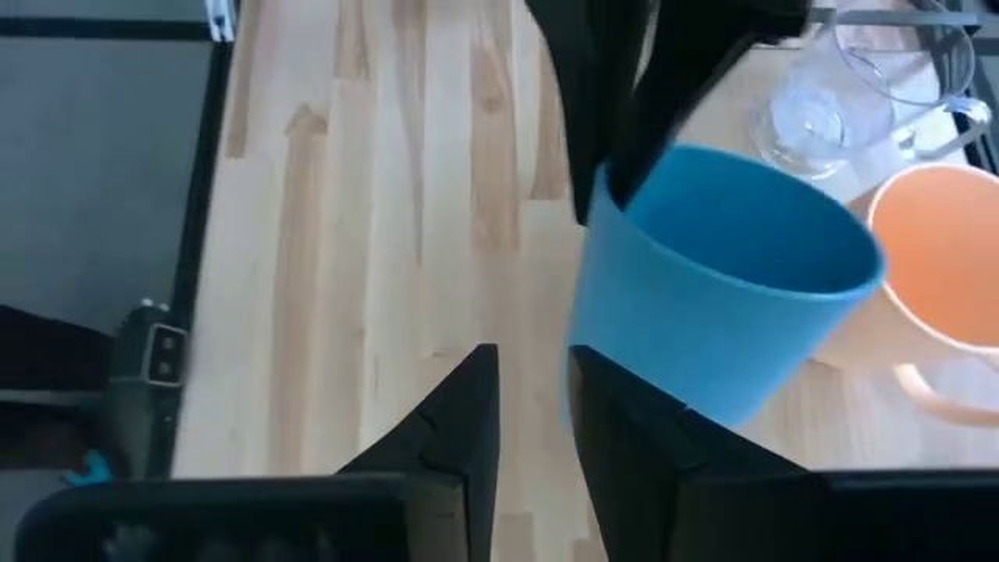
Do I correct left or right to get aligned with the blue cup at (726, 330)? right
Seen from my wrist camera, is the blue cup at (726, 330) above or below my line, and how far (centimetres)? up: 0.1 cm
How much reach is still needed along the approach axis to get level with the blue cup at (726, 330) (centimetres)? ~1.5 cm
